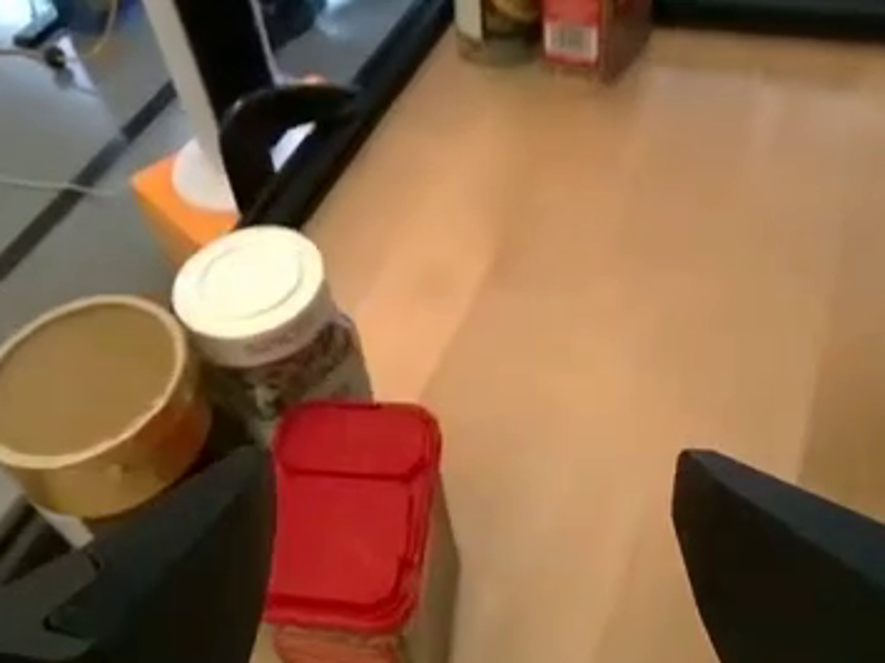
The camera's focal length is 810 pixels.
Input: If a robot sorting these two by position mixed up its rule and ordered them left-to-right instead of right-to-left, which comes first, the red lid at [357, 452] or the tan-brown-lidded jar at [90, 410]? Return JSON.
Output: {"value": "the tan-brown-lidded jar"}
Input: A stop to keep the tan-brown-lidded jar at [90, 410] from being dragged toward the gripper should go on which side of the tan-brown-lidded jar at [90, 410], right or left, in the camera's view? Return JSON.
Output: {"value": "right"}
